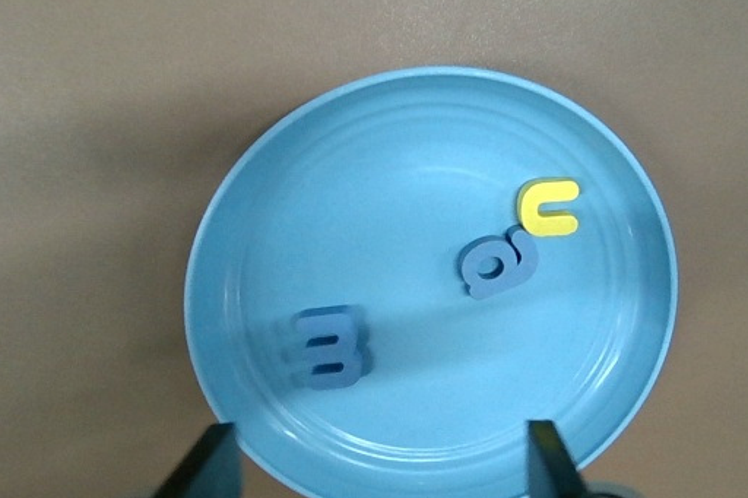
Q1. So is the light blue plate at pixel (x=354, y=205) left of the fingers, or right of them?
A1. left

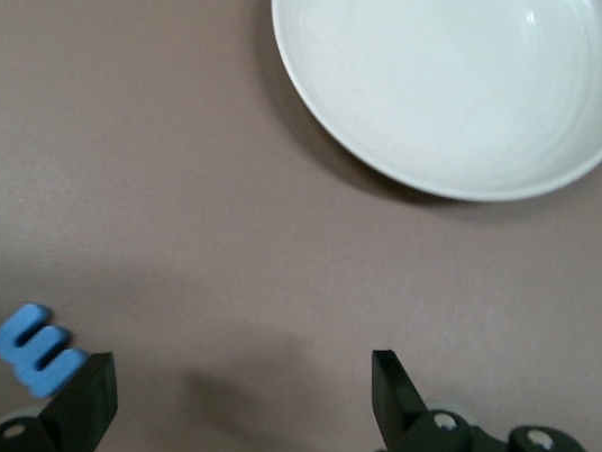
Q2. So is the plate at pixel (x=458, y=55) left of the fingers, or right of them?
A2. right

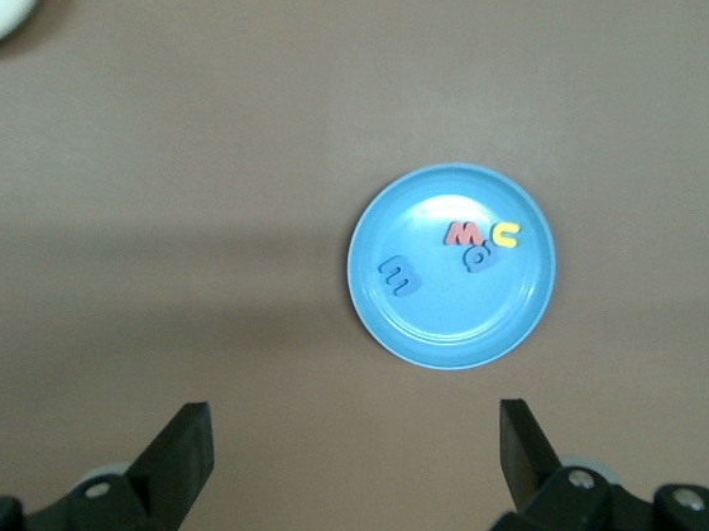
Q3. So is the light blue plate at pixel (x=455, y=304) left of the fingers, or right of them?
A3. right

